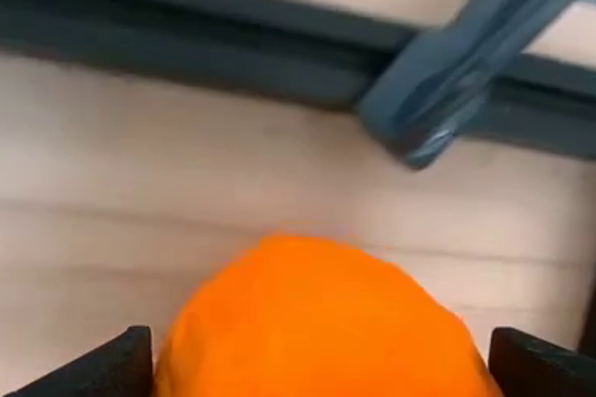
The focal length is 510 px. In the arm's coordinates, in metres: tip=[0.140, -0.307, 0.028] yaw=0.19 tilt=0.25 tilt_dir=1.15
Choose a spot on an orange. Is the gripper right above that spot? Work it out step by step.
Orange: at (323, 389)
Going straight down, the gripper lands at: (330, 344)
Error right in the image ~ -0.006 m
Error up in the image ~ -0.001 m
Image right, in the arm's axes = (cos(yaw), sin(yaw)) = (cos(0.19), sin(0.19)) = (0.982, 0.189)
Image up, in the arm's axes = (-sin(yaw), cos(yaw)) = (-0.189, 0.982)
Move = error right * image right + error up * image up = -0.006 * (0.982, 0.189) + (-0.001) * (-0.189, 0.982) = (-0.006, -0.002) m
Goal = tip + move = (0.140, -0.307) + (-0.006, -0.002) = (0.134, -0.309) m
Distance to move = sqrt((-0.006)**2 + (-0.002)**2) = 0.006 m
Lined up (within 0.02 m)? 0.006 < 0.02, so yes
